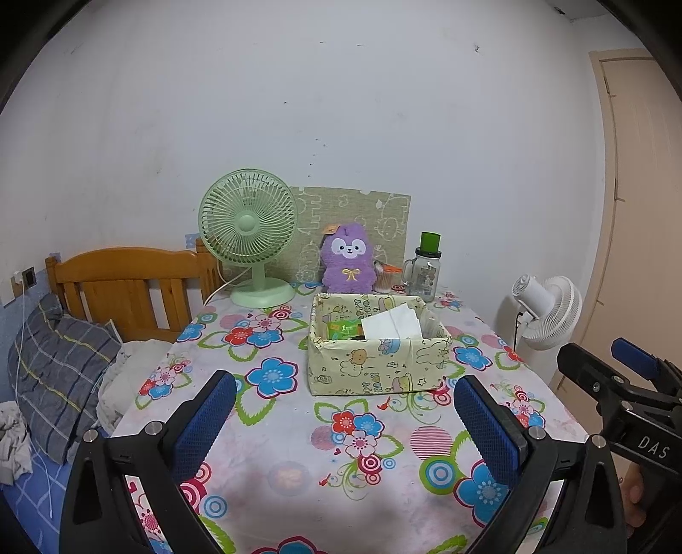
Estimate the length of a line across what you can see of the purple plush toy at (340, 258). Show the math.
Real size ≈ 13.4 cm
Edges: (322, 260), (372, 257)
Size in pixels = √((372 − 322)² + (260 − 257)²) = 50 px
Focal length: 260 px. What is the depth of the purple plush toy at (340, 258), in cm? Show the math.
Distance from the camera = focal length × real size / size in pixels = 260 × 13.4 / 50 = 69.7 cm
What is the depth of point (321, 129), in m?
0.624
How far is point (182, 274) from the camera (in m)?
0.703
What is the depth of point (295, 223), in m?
0.547
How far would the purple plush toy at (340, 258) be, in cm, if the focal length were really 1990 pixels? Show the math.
Distance from the camera = focal length × real size / size in pixels = 1990 × 13.4 / 50 = 533.3 cm
